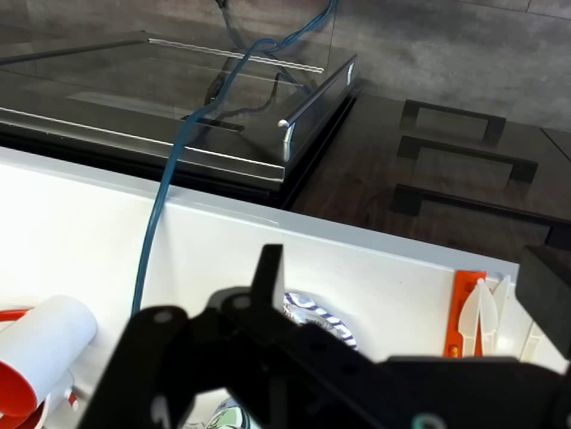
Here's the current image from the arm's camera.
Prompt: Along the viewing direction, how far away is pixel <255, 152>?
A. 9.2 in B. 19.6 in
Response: B

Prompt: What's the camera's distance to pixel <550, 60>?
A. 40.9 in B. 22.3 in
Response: A

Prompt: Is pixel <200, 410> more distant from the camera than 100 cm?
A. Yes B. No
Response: B

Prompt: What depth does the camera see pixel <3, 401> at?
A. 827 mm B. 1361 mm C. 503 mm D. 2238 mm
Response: C

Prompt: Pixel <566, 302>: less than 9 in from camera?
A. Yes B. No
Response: A

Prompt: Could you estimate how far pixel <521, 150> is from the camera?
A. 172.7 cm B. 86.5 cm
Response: B

